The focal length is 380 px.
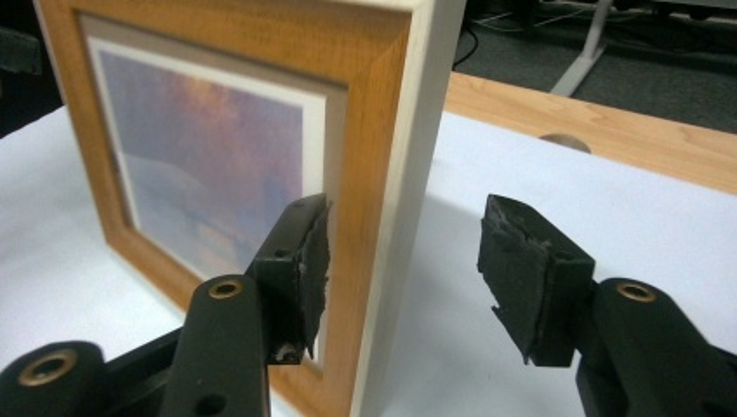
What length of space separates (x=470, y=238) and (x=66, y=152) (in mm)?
428

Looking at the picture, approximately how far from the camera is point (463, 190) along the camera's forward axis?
29.8cm

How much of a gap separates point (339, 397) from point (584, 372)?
0.126 metres

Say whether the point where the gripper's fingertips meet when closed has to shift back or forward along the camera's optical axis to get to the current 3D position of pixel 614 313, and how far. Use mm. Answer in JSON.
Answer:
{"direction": "back", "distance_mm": 51}

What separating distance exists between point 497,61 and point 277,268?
1737 millimetres

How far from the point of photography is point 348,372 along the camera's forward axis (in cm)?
15.8

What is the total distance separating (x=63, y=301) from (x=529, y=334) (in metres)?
0.327

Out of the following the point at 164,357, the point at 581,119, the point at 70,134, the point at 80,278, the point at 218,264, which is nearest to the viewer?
the point at 164,357

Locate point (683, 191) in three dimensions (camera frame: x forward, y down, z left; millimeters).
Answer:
(271, -12, -229)

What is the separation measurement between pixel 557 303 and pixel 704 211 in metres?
0.271

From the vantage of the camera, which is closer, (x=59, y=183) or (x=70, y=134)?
(x=59, y=183)

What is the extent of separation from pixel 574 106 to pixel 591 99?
45.80 inches

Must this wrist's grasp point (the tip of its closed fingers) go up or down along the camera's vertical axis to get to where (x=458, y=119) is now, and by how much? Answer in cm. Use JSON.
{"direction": "up", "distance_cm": 9.1}

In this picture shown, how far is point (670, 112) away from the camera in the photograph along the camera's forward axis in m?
1.250

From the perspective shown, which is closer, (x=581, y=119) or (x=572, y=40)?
(x=581, y=119)

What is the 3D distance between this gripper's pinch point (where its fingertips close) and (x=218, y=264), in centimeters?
13.8

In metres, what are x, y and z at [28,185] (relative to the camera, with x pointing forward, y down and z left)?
(0.374, -0.023, 0.338)

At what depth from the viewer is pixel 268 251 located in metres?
0.072

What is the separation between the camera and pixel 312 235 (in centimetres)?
7.9

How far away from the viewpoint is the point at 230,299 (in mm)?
65

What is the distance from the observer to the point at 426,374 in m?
0.211

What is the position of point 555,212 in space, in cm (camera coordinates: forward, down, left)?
(27.2, 0.3, -13.6)

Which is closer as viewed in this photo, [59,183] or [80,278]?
[80,278]

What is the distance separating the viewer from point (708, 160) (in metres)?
0.312

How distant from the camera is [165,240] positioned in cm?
23.9

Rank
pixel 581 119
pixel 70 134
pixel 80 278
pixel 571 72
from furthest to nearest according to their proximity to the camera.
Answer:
pixel 571 72
pixel 70 134
pixel 581 119
pixel 80 278

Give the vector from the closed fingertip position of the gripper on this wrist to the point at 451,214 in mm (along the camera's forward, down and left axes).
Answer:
(172, -2, -54)
